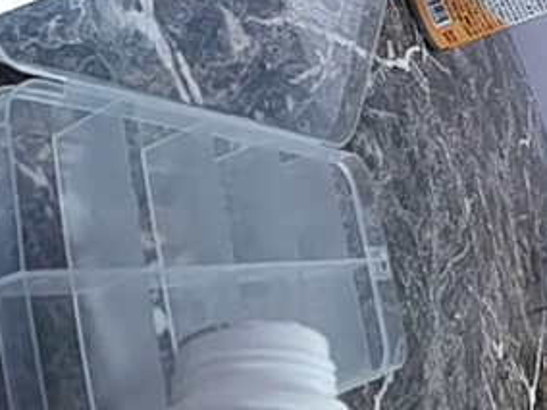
Looking through the camera, point (197, 158) is about 15.2 cm away.
Looking through the camera, point (289, 305) is about 16.5 cm away.
Looking through the camera, point (10, 332) is about 10.4 cm away.
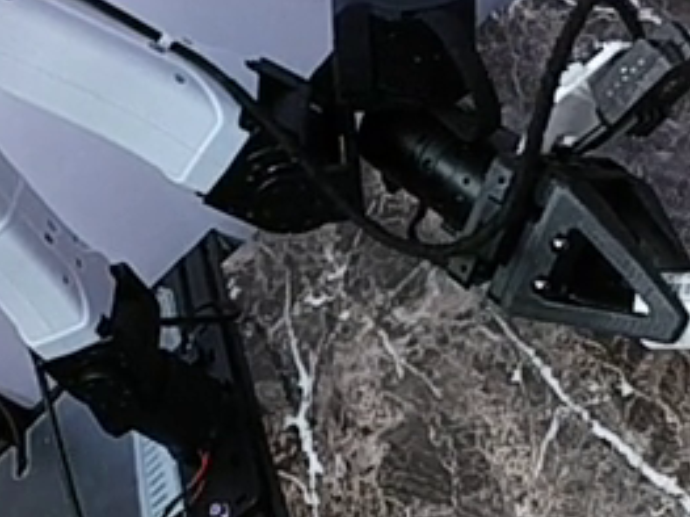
Looking through the camera, point (132, 24) is about 42.4 cm away.
Looking through the camera, point (200, 164) is about 44.2 cm away.
Looking through the camera, point (192, 326) is about 72.8 cm away.
